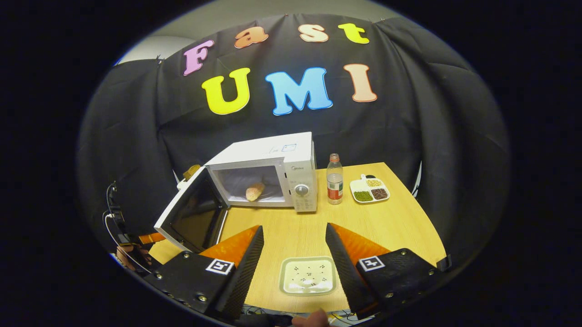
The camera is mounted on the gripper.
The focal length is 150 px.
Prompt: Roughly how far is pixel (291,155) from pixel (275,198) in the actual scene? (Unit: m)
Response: It's about 0.230 m.

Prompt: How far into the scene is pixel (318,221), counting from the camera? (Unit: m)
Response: That's 0.467 m.

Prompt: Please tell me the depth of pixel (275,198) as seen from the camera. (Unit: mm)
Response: Looks like 567 mm.

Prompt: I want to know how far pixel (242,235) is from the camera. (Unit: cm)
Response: Around 11.9 cm.

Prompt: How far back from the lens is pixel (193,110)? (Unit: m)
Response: Its depth is about 0.695 m.

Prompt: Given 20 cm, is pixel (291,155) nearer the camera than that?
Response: No.

